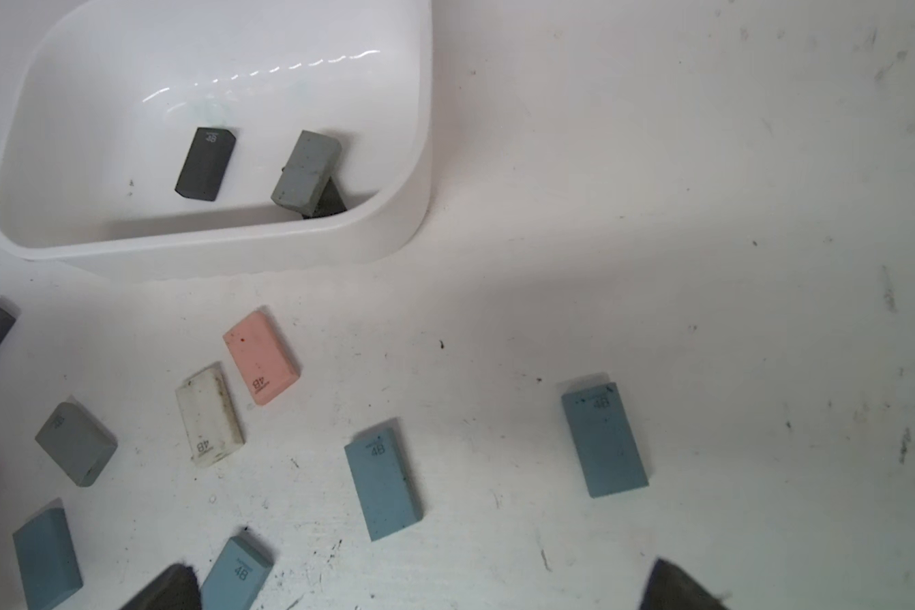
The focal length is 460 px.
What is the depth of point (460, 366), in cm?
23.8
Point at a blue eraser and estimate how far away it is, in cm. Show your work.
Location: (595, 411)
Edge pixels: (576, 449), (631, 432)
Size in pixels = √((631 − 576)² + (449 − 432)²) = 58 px
Physical size ≈ 2.5 cm
Distance = focal length × physical size / size in pixels = 460 × 2.5 / 58 = 19.8 cm
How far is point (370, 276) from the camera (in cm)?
26.3
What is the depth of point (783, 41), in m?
0.25
